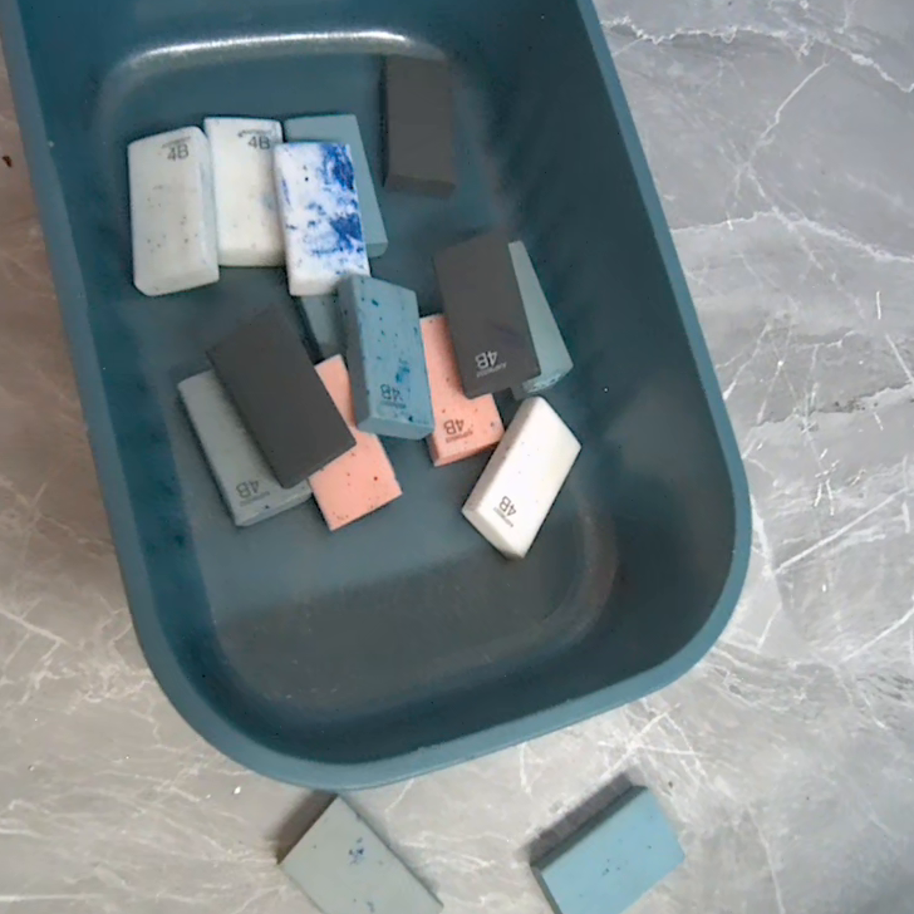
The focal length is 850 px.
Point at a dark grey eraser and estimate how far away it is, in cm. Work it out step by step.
Position in the image: (264, 367)
Opposite edges: (243, 322), (317, 468)
Size in pixels = sqrt((317 - 243)^2 + (468 - 322)^2) = 164 px
Actual size: about 4.6 cm
Distance from the camera = focal length * actual size / size in pixels = 850 * 4.6 / 164 = 23.8 cm
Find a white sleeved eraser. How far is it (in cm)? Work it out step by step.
Position in the image: (239, 137)
Opposite edges: (242, 119), (245, 266)
Size in pixels = sqrt((245 - 242)^2 + (266 - 119)^2) = 147 px
Actual size: about 4.7 cm
Distance from the camera = focal length * actual size / size in pixels = 850 * 4.7 / 147 = 27.2 cm
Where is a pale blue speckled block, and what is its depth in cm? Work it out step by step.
Position in the image: (623, 854)
Opposite edges: (553, 908), (668, 821)
Size in pixels = sqrt((668 - 553)^2 + (908 - 821)^2) = 144 px
Actual size: about 4.5 cm
Distance from the camera = focal length * actual size / size in pixels = 850 * 4.5 / 144 = 26.6 cm
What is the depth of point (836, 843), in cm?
29.5
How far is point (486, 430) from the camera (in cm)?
27.5
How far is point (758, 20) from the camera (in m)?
0.361
